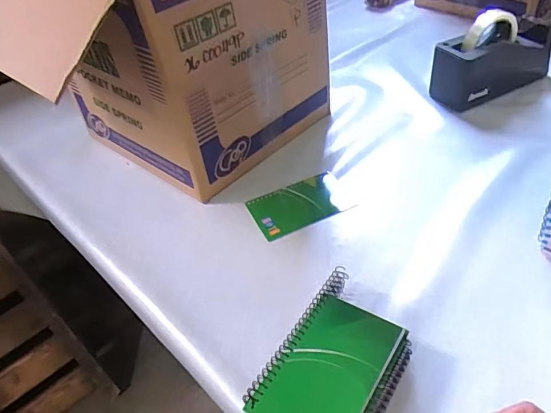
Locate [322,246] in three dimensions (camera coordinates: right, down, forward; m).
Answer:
(0.056, 0.047, 0.521)

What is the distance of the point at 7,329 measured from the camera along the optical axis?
3.518 ft

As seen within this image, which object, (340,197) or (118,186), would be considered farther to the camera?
(118,186)

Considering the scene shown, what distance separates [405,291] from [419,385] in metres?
0.103

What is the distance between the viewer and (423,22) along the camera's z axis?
3.041 ft

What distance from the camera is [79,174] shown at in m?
0.676

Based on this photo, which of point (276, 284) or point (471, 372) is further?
point (276, 284)

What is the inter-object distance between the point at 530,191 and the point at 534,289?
15.5 cm

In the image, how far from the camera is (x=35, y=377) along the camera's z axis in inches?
45.90

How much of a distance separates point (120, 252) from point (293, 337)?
0.260m

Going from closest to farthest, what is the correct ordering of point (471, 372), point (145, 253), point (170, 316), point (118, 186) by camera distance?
point (471, 372) < point (170, 316) < point (145, 253) < point (118, 186)

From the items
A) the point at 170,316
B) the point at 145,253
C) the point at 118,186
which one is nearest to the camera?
the point at 170,316

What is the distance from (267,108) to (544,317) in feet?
1.338

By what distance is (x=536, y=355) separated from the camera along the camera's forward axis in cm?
39.1

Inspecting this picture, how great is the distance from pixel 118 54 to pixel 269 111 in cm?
19.8

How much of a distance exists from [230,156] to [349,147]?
0.183 metres

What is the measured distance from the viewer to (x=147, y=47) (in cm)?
48.0

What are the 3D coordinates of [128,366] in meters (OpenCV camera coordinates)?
(-0.423, 0.461, 1.304)

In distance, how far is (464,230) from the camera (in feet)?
1.688

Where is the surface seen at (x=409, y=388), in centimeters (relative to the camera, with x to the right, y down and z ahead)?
(11.9, 16.1, 38.7)

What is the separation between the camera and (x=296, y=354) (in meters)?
0.382

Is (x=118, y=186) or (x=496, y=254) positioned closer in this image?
(x=496, y=254)

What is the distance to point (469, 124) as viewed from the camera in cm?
64.9
